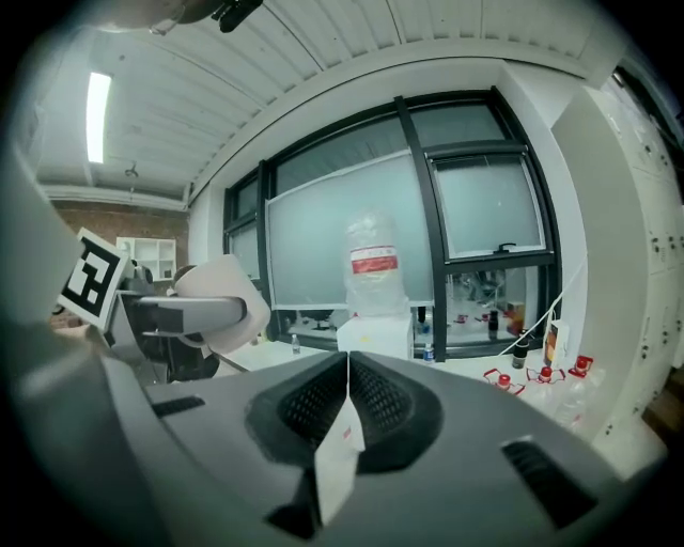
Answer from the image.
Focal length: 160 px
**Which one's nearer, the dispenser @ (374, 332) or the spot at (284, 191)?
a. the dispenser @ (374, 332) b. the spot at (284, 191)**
a.

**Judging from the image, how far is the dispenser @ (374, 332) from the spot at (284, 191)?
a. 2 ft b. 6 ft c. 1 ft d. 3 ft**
b.

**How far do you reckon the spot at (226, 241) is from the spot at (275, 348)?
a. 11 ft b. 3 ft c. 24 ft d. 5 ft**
d.

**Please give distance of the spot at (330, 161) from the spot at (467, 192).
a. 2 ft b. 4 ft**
b.

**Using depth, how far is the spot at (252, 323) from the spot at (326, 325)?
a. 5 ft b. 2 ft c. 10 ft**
a.

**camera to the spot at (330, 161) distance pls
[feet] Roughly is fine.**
5 ft

